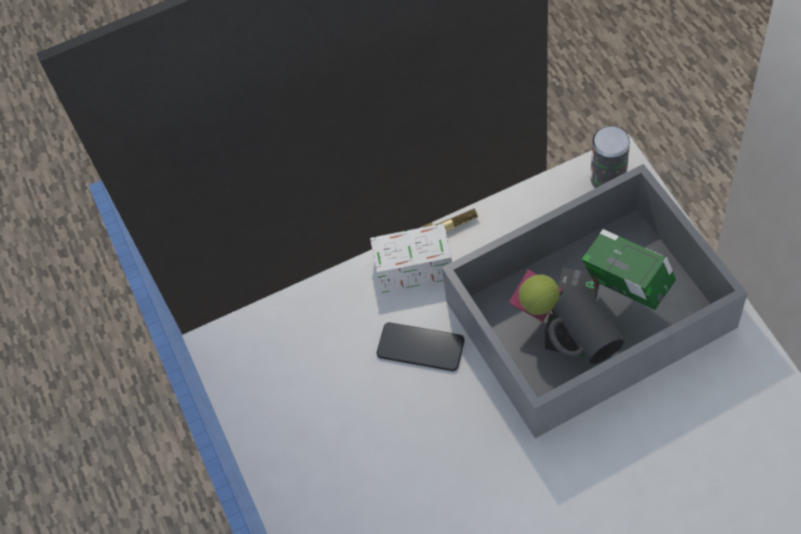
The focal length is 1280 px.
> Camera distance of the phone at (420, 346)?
Looks like 2.21 m.
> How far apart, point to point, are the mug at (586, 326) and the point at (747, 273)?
Approximately 0.99 m.
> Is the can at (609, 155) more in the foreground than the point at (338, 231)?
yes
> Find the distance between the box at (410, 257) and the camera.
It's about 2.22 m away.
